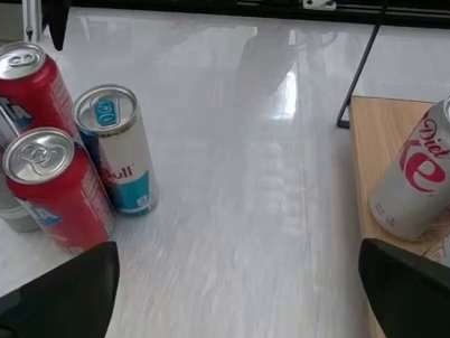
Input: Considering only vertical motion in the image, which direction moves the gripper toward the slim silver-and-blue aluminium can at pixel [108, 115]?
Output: up
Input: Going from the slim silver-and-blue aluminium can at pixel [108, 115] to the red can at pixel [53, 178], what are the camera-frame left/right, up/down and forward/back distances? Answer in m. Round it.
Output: left: 0.03, then down: 0.05, then back: 0.02
